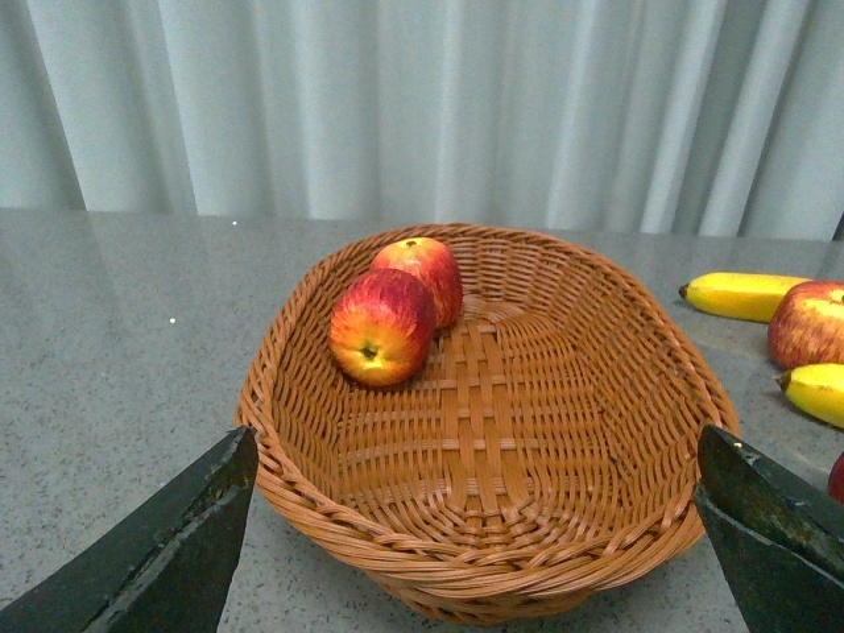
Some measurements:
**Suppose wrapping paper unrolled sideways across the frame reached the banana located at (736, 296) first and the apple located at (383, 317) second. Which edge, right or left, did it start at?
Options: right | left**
right

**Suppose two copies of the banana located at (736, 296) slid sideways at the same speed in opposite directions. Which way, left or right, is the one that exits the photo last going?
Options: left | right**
left

